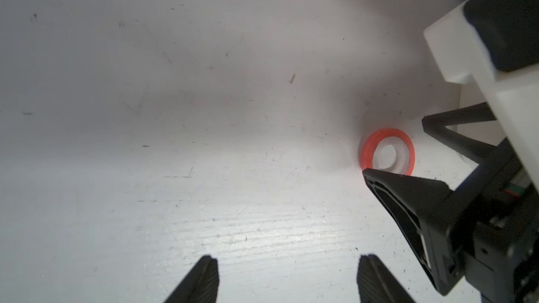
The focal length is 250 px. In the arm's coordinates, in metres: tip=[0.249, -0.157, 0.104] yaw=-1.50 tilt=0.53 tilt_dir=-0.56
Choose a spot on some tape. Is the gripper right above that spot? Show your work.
Tape: pixel (388, 152)
Going straight down, the gripper lands at: (249, 192)
Offset right in the picture ≈ 0.122 m
Offset up in the picture ≈ 0.023 m
Picture right, in the arm's axes = (cos(yaw), sin(yaw)) = (cos(-1.50), sin(-1.50)) = (0.071, -0.997)
Picture up, in the arm's axes = (-sin(yaw), cos(yaw)) = (0.997, 0.071)
Move = offset right × picture right + offset up × picture up = 0.122 × (0.071, -0.997) + 0.023 × (0.997, 0.071) = (0.032, -0.120) m
Goal = tip + move = (0.249, -0.157) + (0.032, -0.120) = (0.281, -0.277) m
Length of the move = √(0.032² + (-0.120)²) = 0.124 m
Lined up (within 0.02 m)? 0.124 ≥ 0.02, so no
